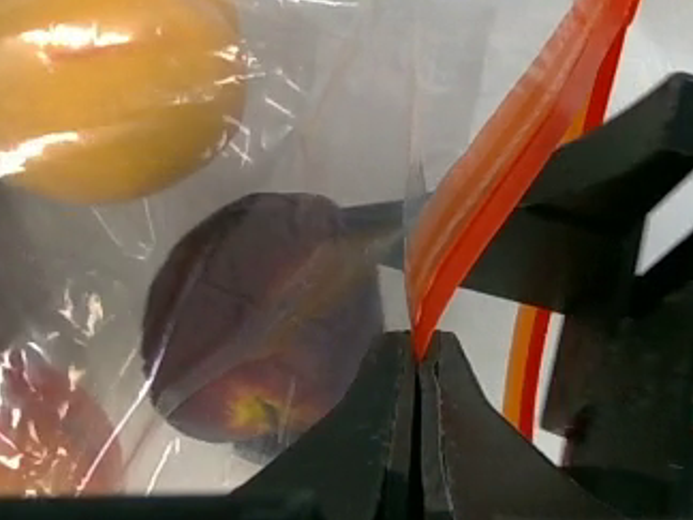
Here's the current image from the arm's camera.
I want to know how far the surface at column 375, row 1 is from the camera. No need to be exact.
~30 cm

Not the pixel distance, the real one: how far is the surface at column 454, row 221 from the surface at column 516, row 482? No need to be exact.
~6 cm

So how far away from us is the surface at column 16, row 88 in this picture? No need to be exact.
~20 cm

please estimate depth for the surface at column 516, row 482
No need to be exact.
~8 cm

